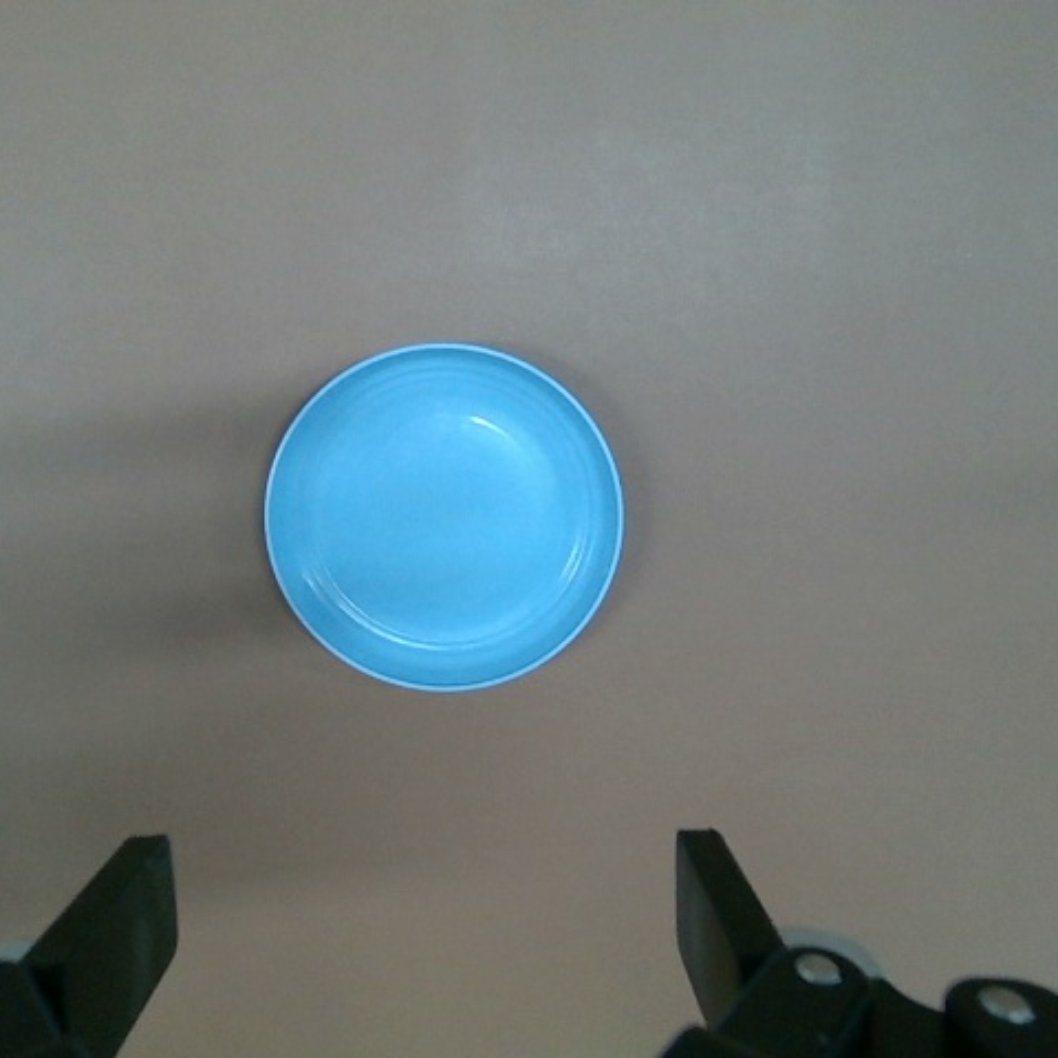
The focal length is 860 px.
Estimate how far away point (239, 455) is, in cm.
48.4
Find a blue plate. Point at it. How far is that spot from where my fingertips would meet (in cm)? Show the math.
Where the fingertips would meet: pixel (426, 843), depth ≈ 16.4 cm
Blue plate: pixel (446, 512), depth ≈ 48.9 cm
Ahead = object depth - fingertip depth = 48.9 - 16.4 = 32.5 cm
Right of the fingertips ≈ -1.0 cm
Down from the fingertips ≈ -7.1 cm
Total distance = √(ahead² + right² + down²) = √(32.5² + (-1.0)² + (-7.1)²) = 33.3 cm
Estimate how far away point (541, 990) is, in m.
0.574
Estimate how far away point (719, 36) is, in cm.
43.8
